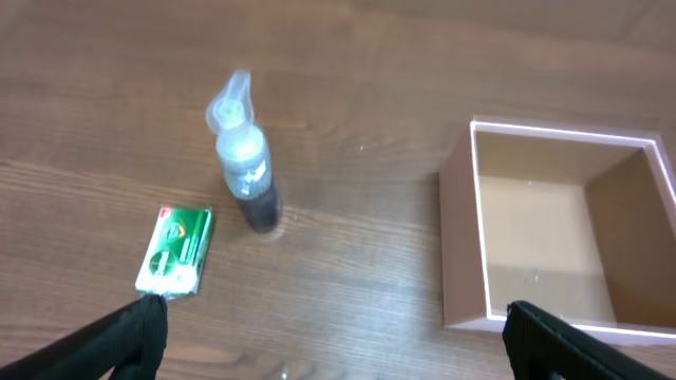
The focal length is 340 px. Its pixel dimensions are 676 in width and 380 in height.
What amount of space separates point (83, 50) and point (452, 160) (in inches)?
21.03

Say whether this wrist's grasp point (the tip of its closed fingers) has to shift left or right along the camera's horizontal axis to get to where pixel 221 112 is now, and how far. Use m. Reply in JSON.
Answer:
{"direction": "left", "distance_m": 0.087}

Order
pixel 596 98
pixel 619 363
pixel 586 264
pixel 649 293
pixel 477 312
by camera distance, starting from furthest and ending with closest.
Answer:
pixel 596 98 > pixel 586 264 > pixel 649 293 > pixel 477 312 > pixel 619 363

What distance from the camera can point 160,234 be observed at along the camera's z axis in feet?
1.142

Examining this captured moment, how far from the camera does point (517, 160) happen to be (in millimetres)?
380

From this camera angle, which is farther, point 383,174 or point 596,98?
point 596,98

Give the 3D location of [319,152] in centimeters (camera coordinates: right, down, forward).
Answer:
(-2.5, -4.9, 43.2)

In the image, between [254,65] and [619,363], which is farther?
[254,65]

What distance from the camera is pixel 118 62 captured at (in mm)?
483

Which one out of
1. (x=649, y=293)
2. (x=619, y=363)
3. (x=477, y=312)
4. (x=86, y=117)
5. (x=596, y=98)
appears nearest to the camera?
(x=619, y=363)

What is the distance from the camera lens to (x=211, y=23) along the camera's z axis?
1.726 feet

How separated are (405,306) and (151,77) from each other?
1.465 ft

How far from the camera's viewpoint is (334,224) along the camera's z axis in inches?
15.42

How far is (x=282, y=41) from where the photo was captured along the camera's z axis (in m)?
0.515

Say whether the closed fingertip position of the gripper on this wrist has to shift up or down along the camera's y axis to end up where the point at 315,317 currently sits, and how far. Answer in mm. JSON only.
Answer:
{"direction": "down", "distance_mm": 94}

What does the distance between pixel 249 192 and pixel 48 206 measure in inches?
10.50

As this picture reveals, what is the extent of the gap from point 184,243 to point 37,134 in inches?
10.48

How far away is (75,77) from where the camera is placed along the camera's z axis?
1.535 feet

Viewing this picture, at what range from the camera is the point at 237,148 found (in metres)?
0.274

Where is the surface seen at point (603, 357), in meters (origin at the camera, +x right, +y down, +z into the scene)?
(0.049, 0.031, 0.063)

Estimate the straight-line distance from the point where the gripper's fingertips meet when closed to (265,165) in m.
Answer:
0.216

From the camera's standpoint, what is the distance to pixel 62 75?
18.42 inches

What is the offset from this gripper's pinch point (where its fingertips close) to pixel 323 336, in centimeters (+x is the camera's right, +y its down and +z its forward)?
(-1.5, 11.0, 24.4)

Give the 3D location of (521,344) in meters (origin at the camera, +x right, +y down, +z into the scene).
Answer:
(0.047, 0.040, 0.088)

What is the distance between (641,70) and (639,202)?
31.8 centimetres

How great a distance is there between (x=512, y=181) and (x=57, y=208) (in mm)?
532

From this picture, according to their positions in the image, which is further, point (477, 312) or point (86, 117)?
point (86, 117)
